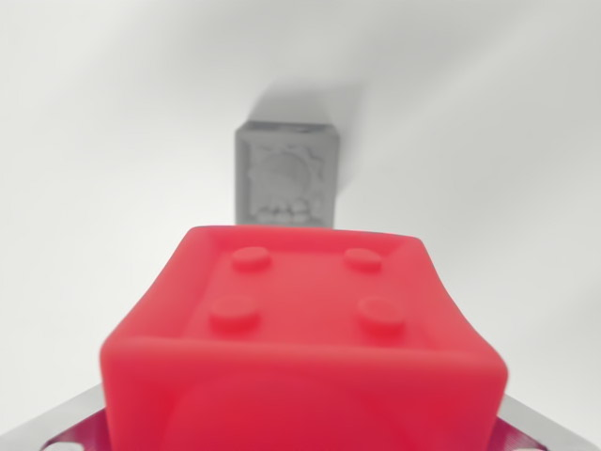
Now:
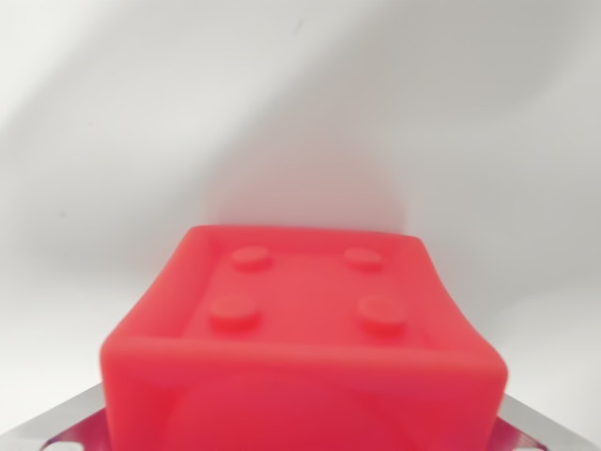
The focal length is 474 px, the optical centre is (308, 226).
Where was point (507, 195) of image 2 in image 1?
out of view
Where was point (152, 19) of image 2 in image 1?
[548, 209]
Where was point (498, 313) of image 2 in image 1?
out of view
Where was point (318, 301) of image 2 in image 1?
moved
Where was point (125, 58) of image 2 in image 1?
[536, 220]
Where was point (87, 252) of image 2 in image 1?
[505, 281]
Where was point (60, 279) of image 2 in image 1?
[492, 291]
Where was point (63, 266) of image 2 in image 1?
[495, 286]
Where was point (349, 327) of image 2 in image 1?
moved
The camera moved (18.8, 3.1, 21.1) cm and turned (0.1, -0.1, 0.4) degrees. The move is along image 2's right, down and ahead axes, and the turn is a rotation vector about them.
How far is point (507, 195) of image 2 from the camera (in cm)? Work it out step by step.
Same point in image 1: out of view, so can't triangulate
Depth ≈ 11.1 cm
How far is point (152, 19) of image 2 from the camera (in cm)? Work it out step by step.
Same point in image 1: (548, 209)
Lens distortion: small
With the camera's turn undone = (548, 209) rotated by (-0.1, 0.1, -0.4) degrees = (549, 208)
Shift in x = 549 - 152 = 397 px
Pixels from centre = 549 - 308 = 241 px
Depth = (focal length × move right - pixels from centre × move ahead) / shift = (474 × 18.8 - 241 × 21.1) / 397 = (8911.2 - 5085.1) / 397 = 3826.1 / 397 = 9.6 cm
